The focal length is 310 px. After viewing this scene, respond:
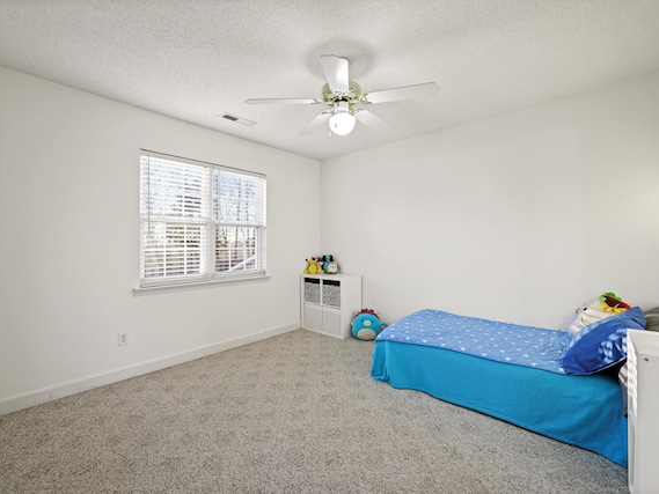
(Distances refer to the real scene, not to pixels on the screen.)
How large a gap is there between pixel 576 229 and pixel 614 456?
1805 millimetres

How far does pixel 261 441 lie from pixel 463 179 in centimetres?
314

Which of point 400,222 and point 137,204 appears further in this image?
point 400,222

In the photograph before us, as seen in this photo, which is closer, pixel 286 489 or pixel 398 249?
pixel 286 489

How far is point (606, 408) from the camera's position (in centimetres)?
178

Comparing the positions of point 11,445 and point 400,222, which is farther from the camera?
point 400,222

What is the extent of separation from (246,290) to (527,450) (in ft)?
10.2

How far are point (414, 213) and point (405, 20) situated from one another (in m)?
2.32

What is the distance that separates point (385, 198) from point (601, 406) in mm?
2951

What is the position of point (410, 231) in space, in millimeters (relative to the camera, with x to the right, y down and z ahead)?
(1022, -190, 3900)

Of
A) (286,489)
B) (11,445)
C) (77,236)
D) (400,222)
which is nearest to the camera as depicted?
(286,489)

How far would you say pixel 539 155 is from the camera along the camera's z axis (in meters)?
2.96

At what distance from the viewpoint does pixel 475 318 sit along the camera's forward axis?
326 centimetres

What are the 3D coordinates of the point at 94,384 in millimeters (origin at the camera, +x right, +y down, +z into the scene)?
(-2024, 1187, 2686)

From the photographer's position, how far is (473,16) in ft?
5.89

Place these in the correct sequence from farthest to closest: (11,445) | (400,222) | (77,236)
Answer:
(400,222)
(77,236)
(11,445)

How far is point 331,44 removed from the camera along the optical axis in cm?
203

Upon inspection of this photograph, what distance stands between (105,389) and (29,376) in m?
0.52

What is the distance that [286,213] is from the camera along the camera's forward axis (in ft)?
14.3

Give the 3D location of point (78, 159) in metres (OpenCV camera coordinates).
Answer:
(-2.12, -0.74, 2.64)

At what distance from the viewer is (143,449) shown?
6.19ft

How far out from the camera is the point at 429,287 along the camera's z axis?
3.74 metres

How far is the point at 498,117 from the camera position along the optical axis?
10.5 ft
